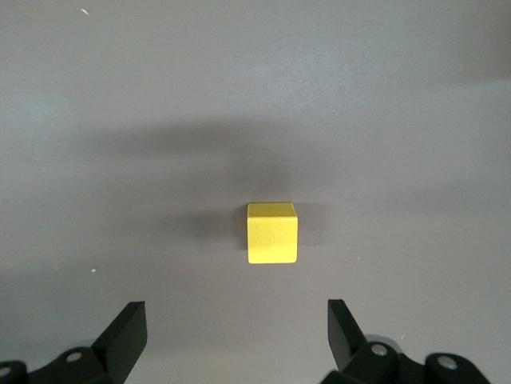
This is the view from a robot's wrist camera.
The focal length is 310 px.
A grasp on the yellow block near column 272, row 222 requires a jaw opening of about 5.0 cm.
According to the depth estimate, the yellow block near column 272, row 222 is 30.9 cm from the camera.
